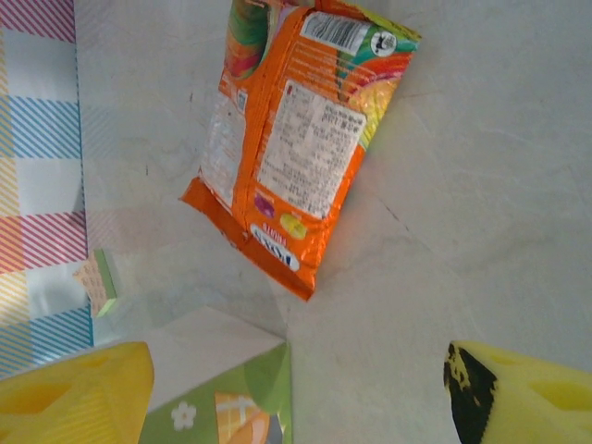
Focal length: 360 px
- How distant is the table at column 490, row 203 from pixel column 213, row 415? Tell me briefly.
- Best guess: 7.3 inches.
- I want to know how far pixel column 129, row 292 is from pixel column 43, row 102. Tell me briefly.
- They're about 13.0 inches apart.
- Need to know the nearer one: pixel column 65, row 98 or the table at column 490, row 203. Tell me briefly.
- Should be the table at column 490, row 203.
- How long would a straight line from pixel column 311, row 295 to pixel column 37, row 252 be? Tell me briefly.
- Roughly 21.6 inches.
